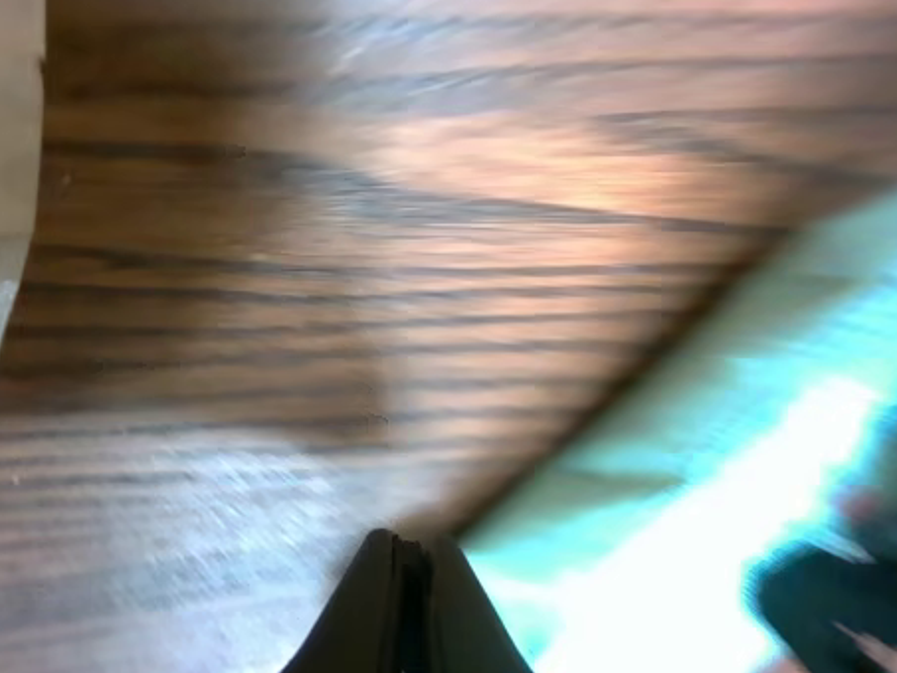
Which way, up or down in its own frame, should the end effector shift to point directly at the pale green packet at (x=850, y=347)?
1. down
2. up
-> 2. up
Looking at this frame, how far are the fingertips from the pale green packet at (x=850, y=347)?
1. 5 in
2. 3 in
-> 2. 3 in
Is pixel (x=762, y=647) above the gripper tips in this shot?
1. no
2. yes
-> 1. no
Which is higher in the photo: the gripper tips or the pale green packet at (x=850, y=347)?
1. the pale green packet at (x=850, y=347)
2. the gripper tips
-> 1. the pale green packet at (x=850, y=347)
